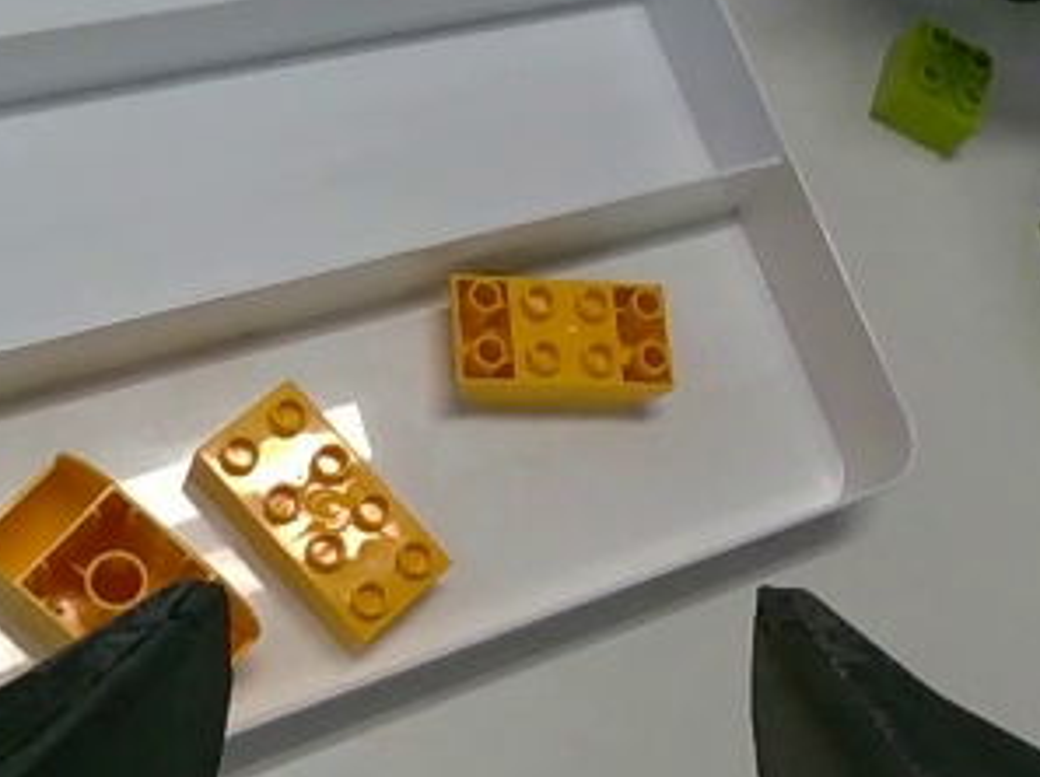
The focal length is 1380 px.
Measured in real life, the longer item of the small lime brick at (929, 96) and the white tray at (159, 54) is the white tray.
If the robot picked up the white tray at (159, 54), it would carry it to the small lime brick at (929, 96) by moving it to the right in the frame.
